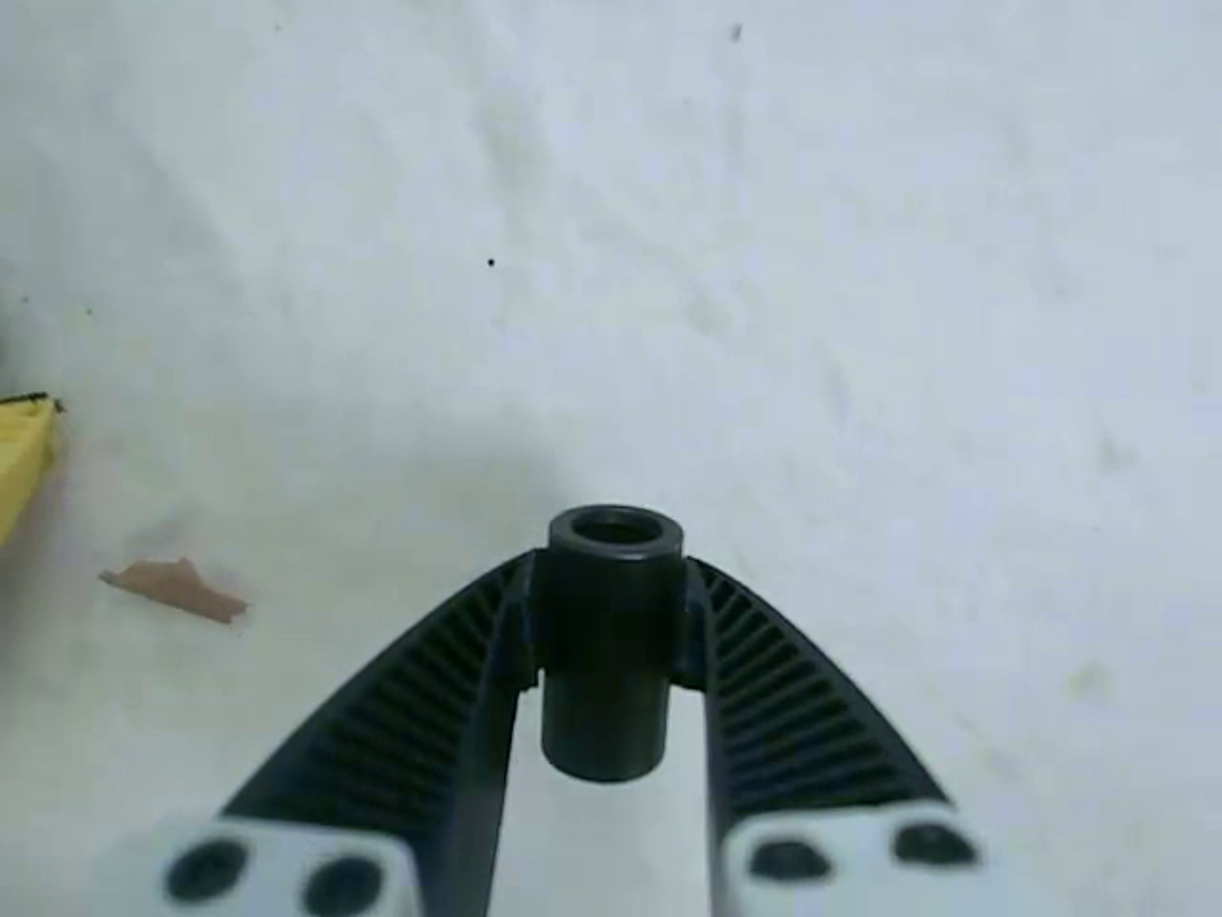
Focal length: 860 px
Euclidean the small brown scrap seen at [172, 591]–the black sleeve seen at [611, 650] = 8.9 cm
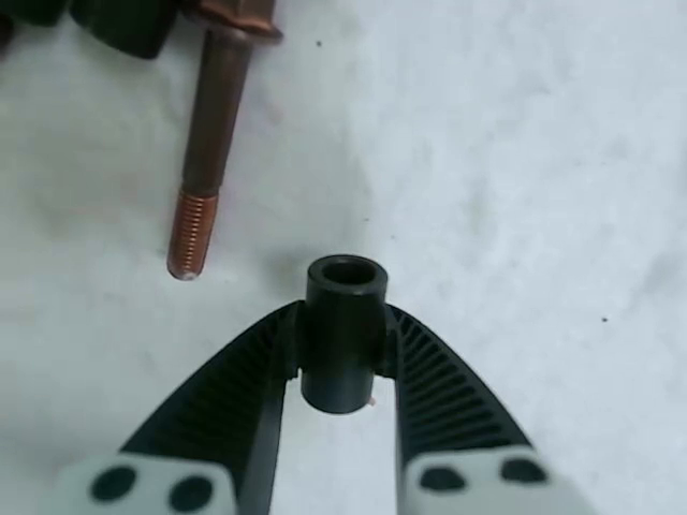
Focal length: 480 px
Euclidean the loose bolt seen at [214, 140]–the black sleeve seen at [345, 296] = 4.8 cm
